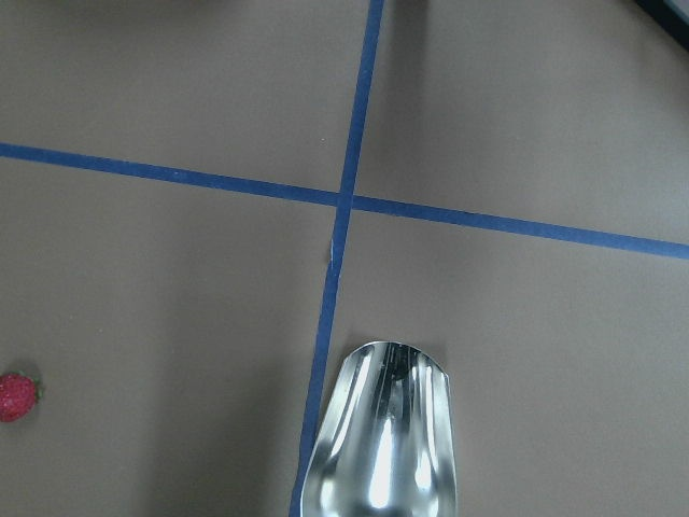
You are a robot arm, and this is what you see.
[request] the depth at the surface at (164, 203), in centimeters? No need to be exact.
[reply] Maybe 36 centimeters.
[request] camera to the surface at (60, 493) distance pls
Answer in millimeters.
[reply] It's roughly 350 millimeters from the lens.
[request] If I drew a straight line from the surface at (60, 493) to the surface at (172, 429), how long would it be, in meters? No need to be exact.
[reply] They're about 0.09 meters apart.
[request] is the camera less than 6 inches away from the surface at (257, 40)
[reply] no
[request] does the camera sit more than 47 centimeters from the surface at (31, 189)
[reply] no
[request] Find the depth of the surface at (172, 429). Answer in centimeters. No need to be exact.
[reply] Its depth is about 35 centimeters.
